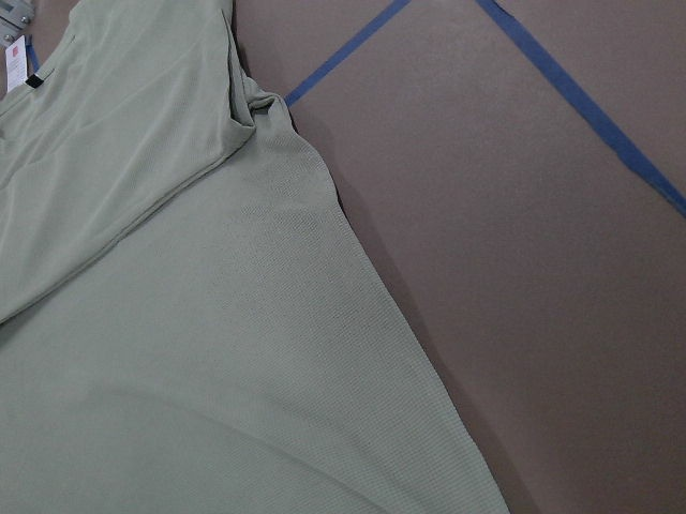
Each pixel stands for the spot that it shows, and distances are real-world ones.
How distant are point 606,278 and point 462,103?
0.137 meters

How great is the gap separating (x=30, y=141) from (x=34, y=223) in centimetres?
10.6

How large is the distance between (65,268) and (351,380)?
0.318 meters

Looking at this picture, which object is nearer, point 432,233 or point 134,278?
point 432,233

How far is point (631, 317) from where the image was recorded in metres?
0.245

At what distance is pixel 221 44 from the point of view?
16.89 inches

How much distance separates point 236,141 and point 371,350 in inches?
7.86

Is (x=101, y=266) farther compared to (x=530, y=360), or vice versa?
(x=101, y=266)

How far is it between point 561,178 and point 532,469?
6.12 inches

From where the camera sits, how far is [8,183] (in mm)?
557

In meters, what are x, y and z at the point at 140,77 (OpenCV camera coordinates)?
(-0.197, -0.173, 0.481)

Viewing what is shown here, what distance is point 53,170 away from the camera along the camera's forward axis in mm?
516

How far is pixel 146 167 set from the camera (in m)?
0.445

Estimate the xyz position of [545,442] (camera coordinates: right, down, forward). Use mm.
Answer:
(102, 95, 251)

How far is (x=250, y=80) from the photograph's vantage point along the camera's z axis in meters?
0.398

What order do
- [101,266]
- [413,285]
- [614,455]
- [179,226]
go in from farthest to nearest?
1. [101,266]
2. [179,226]
3. [413,285]
4. [614,455]

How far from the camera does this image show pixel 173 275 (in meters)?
0.399

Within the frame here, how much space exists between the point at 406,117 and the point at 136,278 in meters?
0.260

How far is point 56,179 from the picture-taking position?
1.668 feet

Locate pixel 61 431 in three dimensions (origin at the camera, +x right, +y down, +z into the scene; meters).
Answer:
(-0.241, 0.150, 0.421)

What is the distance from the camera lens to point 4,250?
52.5 cm

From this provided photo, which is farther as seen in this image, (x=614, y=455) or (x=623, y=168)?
(x=623, y=168)

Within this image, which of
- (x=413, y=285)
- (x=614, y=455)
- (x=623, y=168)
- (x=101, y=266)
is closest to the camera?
(x=614, y=455)
